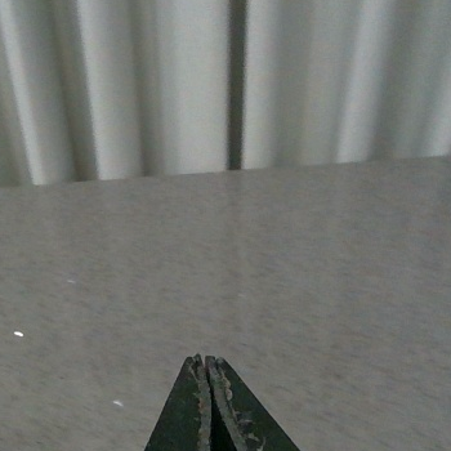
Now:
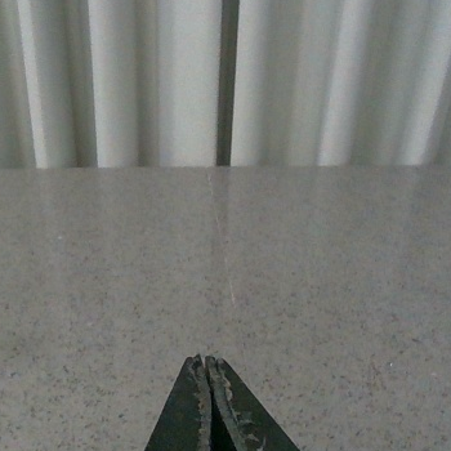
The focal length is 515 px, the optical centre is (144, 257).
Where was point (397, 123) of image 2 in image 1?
[421, 111]
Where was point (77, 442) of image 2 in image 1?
out of view
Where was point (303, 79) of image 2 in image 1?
[319, 70]
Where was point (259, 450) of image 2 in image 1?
on the gripper
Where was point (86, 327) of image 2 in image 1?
[115, 407]
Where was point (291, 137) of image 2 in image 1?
[307, 132]
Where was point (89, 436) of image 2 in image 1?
out of view
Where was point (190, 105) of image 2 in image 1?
[196, 106]
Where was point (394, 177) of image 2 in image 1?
[421, 174]
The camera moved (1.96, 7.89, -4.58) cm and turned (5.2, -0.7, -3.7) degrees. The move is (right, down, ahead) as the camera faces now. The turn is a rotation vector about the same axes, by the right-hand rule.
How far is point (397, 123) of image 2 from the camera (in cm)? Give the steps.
Same point in image 1: (421, 111)
Lens distortion: small
Corrected for the turn = (421, 111) rotated by (-5.2, 0.7, 3.7) degrees = (431, 177)
Shift in y = 177 − 123 = 54 px
Pixels from centre = 177 − 257 = -80 px
Depth = (focal length × move down − pixels from centre × move ahead) / shift = (515 × 7.89 − (-80) × (-4.58)) / 54 = (4063.35 − 366.4) / 54 = 3696.95 / 54 = 68.5 cm
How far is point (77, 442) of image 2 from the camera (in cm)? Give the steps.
Same point in image 1: out of view, so can't triangulate
Depth by eye ≈ 29.1 cm
